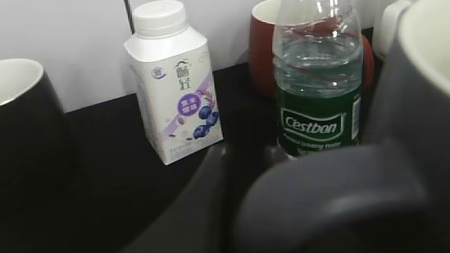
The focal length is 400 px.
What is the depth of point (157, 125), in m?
0.31
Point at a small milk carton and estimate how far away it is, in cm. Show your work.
Pixel: (175, 82)
Edges: (155, 0), (192, 152)
Size in pixels = √((192 − 155)² + (152 − 0)²) = 156 px
True size ≈ 12.6 cm
Distance = focal length × true size / size in pixels = 400 × 12.6 / 156 = 32.3 cm
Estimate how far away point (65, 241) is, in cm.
26.6
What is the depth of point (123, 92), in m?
0.42
